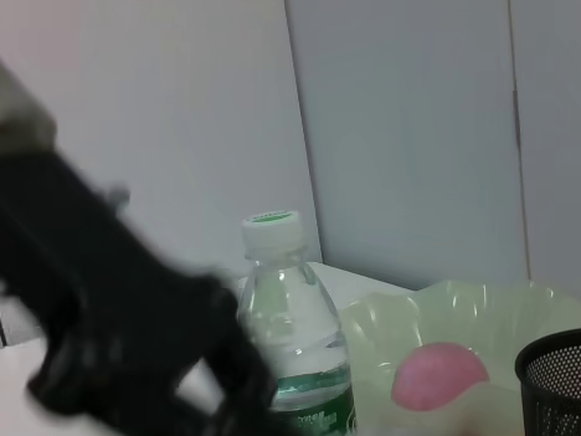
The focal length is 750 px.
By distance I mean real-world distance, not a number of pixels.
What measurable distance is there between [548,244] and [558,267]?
0.022 metres

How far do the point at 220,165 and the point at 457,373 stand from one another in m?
0.529

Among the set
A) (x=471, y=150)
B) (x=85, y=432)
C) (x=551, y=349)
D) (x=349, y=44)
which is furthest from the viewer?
(x=349, y=44)

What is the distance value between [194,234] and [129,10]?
0.266m

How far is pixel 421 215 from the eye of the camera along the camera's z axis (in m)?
0.789

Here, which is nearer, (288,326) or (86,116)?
(288,326)

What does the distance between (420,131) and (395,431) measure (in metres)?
0.364

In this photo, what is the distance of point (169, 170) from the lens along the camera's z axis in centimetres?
90.5

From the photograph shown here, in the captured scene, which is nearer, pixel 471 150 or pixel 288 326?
pixel 288 326

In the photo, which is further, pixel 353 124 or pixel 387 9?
pixel 353 124

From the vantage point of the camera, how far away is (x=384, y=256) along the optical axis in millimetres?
876

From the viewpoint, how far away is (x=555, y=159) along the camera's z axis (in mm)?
602

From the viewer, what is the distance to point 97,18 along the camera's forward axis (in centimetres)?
84.4

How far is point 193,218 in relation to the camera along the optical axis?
92.7 centimetres

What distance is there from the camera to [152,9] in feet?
2.854

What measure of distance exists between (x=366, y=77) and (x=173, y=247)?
1.022ft

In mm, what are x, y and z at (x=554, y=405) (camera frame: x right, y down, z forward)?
(111, 79, 309)

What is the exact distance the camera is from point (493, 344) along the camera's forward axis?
23.32 inches

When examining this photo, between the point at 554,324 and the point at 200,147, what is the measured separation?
51.0 centimetres

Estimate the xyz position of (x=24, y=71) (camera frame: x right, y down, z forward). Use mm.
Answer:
(-279, -153, 819)

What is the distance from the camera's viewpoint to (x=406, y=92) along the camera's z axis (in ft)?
2.503

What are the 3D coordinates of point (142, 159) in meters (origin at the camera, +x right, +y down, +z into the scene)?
(-0.172, -0.067, 0.888)

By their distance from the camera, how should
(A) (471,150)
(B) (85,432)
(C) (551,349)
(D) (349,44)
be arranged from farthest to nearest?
(D) (349,44) > (A) (471,150) > (B) (85,432) > (C) (551,349)
